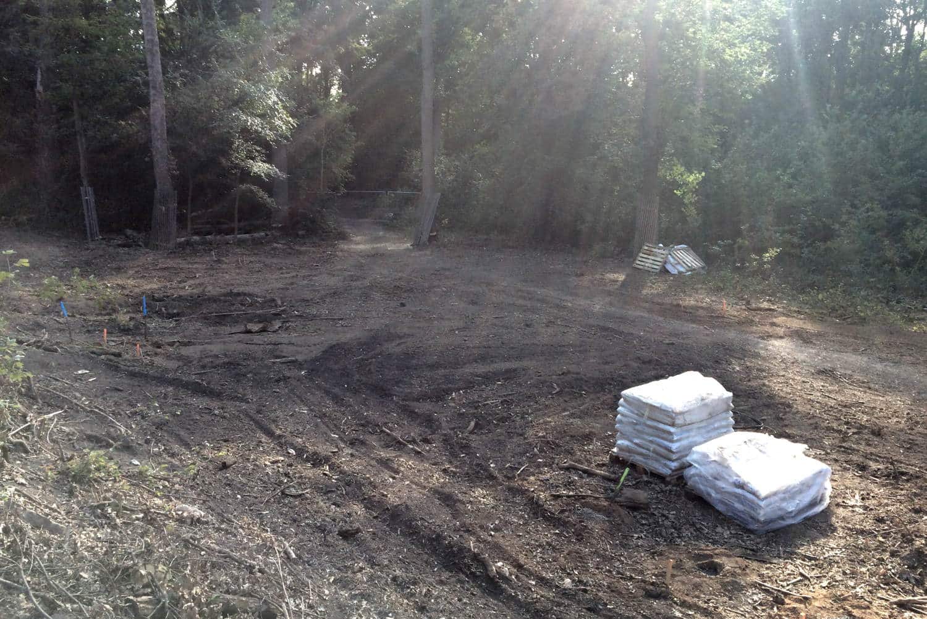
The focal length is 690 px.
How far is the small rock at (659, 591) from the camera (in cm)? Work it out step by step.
Edges: (643, 591), (671, 591)
True size ≈ 16.9 cm
Size in the image = 671 - 643 = 28 px
Distance from the camera = focal length × true size / size in the image = 690 × 16.9 / 28 = 416.5 cm
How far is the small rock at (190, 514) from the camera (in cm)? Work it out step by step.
Edges: (174, 508), (205, 520)
True size ≈ 21.3 cm
Size in the image = √((205 - 174)² + (520 - 508)²) = 33 px
Distance from the camera = focal length × true size / size in the image = 690 × 21.3 / 33 = 445.4 cm
